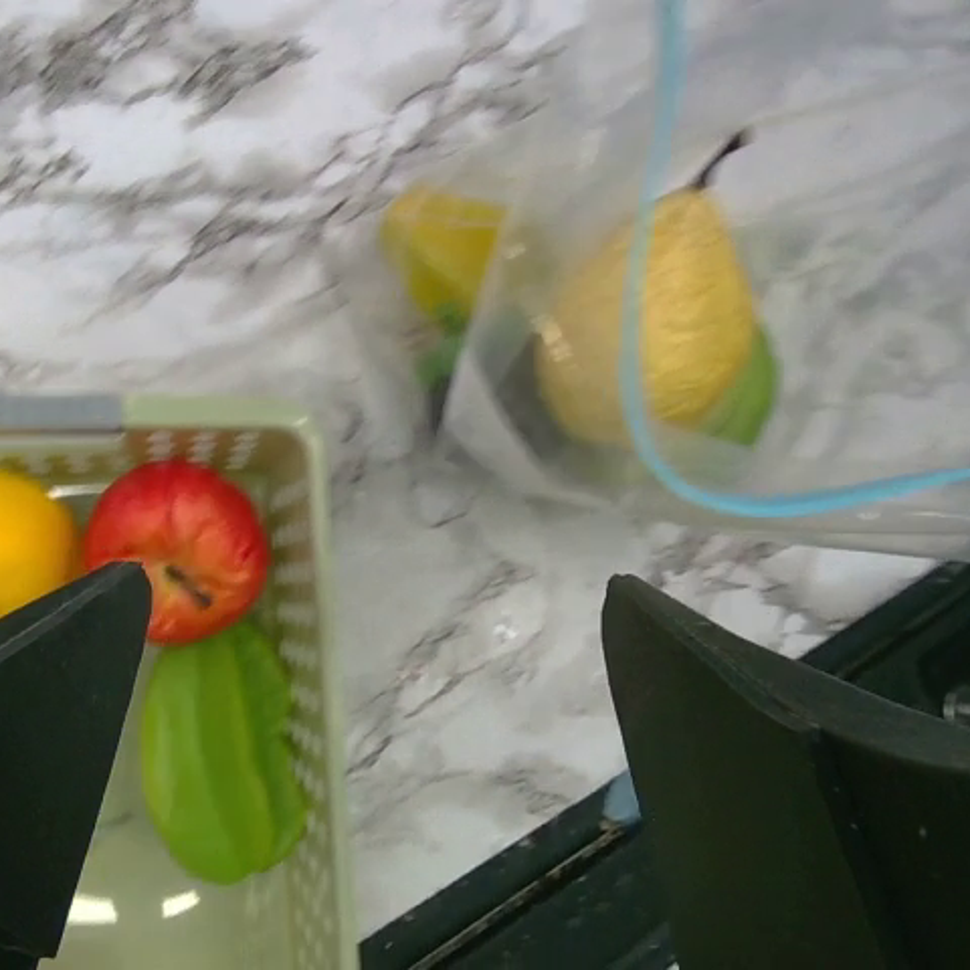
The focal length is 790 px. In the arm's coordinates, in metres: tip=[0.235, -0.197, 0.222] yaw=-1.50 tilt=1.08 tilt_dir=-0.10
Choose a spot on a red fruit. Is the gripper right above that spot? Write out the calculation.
Red fruit: pixel (168, 516)
Going straight down, the gripper lands at: (251, 616)
Gap right in the picture: about -0.033 m
Gap up in the picture: about 0.031 m
Picture right, in the arm's axes = (cos(yaw), sin(yaw)) = (cos(-1.50), sin(-1.50)) = (0.071, -0.997)
Picture up, in the arm's axes = (-sin(yaw), cos(yaw)) = (0.997, 0.071)
Move = gap right * picture right + gap up * picture up = -0.033 * (0.071, -0.997) + 0.031 * (0.997, 0.071) = (0.029, 0.035) m
New position = tip + move = (0.235, -0.197) + (0.029, 0.035) = (0.264, -0.162) m
Distance to move = sqrt(0.029^2 + 0.035^2) = 0.045 m
Lined up (within 0.02 m)? 0.045 >= 0.02, so no
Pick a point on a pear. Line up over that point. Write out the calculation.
Pear: pixel (700, 328)
Going straight down, the gripper lands at: (251, 616)
Gap right in the picture: about 0.117 m
Gap up in the picture: about 0.085 m
Picture right, in the arm's axes = (cos(yaw), sin(yaw)) = (cos(-1.50), sin(-1.50)) = (0.071, -0.997)
Picture up, in the arm's axes = (-sin(yaw), cos(yaw)) = (0.997, 0.071)
Move = gap right * picture right + gap up * picture up = 0.117 * (0.071, -0.997) + 0.085 * (0.997, 0.071) = (0.093, -0.111) m
New position = tip + move = (0.235, -0.197) + (0.093, -0.111) = (0.328, -0.308) m
Distance to move = sqrt(0.093^2 + (-0.111)^2) = 0.145 m
Already lined up (within 0.02 m)? 0.145 >= 0.02, so no
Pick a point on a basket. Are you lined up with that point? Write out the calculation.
Basket: pixel (142, 918)
Going straight down, the gripper lands at: (251, 616)
Gap right in the picture: about -0.034 m
Gap up in the picture: about -0.117 m
Picture right, in the arm's axes = (cos(yaw), sin(yaw)) = (cos(-1.50), sin(-1.50)) = (0.071, -0.997)
Picture up, in the arm's axes = (-sin(yaw), cos(yaw)) = (0.997, 0.071)
Move = gap right * picture right + gap up * picture up = -0.034 * (0.071, -0.997) + (-0.117) * (0.997, 0.071) = (-0.119, 0.026) m
New position = tip + move = (0.235, -0.197) + (-0.119, 0.026) = (0.116, -0.171) m
Distance to move = sqrt((-0.119)^2 + 0.026^2) = 0.122 m
Lined up (within 0.02 m)? 0.122 >= 0.02, so no
